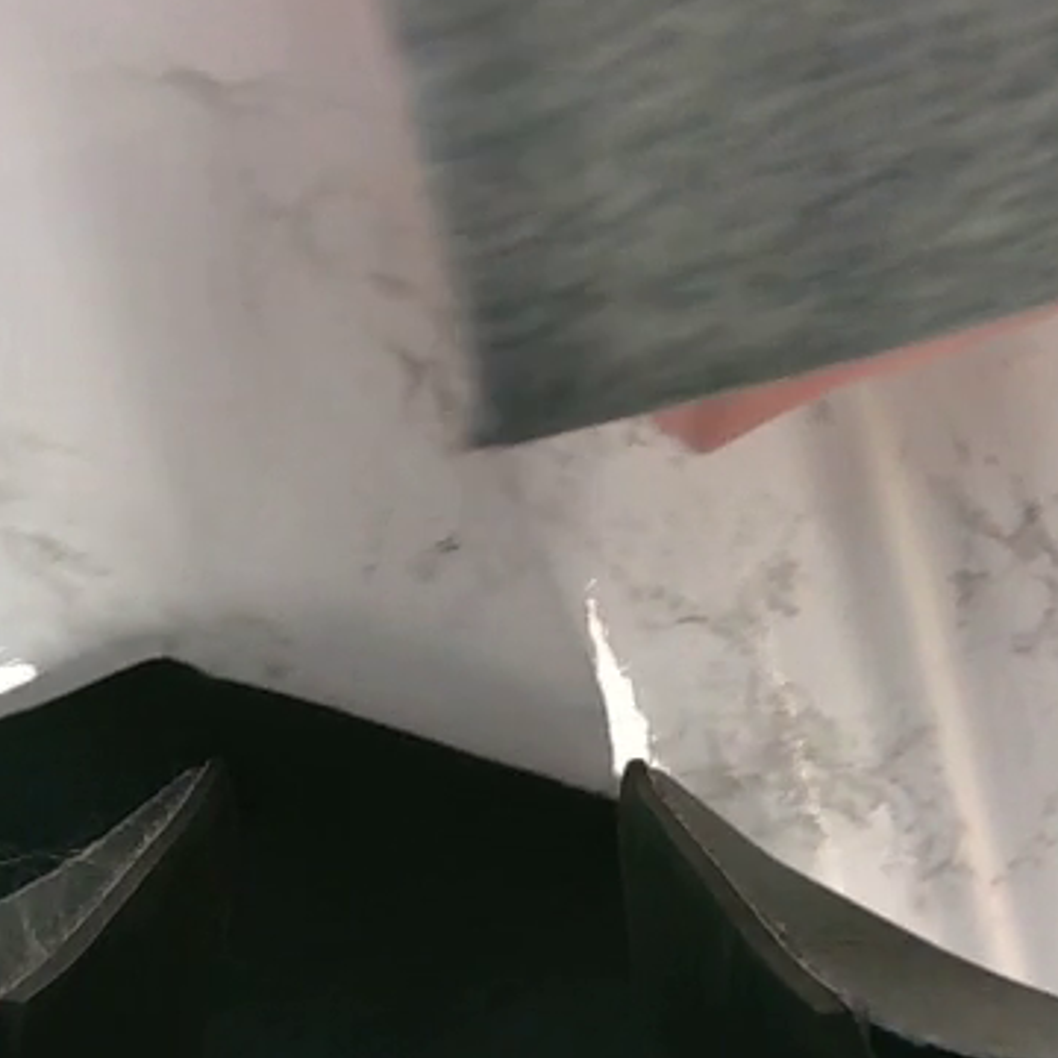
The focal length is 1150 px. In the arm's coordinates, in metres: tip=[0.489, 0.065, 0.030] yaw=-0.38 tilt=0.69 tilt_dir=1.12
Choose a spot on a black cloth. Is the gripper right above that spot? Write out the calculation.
Black cloth: at (386, 1047)
Going straight down, the gripper lands at: (419, 768)
Error right in the picture: about -0.005 m
Error up in the picture: about -0.042 m
Picture right, in the arm's axes = (cos(yaw), sin(yaw)) = (cos(-0.38), sin(-0.38)) = (0.929, -0.371)
Picture up, in the arm's axes = (-sin(yaw), cos(yaw)) = (0.371, 0.929)
Move = error right * picture right + error up * picture up = -0.005 * (0.929, -0.371) + (-0.042) * (0.371, 0.929) = (-0.020, -0.037) m
Goal = tip + move = (0.489, 0.065) + (-0.020, -0.037) = (0.469, 0.028) m
Length of the move = sqrt((-0.020)^2 + (-0.037)^2) = 0.042 m
Lined up (within 0.02 m)? 0.042 >= 0.02, so no
